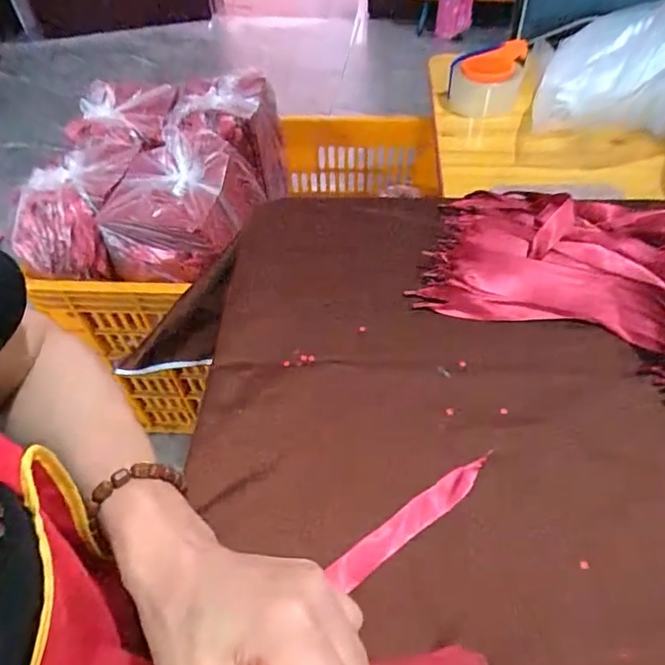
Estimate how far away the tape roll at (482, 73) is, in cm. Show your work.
Edges: (449, 76), (523, 76)
True size ~ 11.8 cm
Size in the image = 523 - 449 = 74 px
Focal length ~ 490 px
Depth = focal length * true size / size in the image = 490 * 11.8 / 74 = 78.1 cm
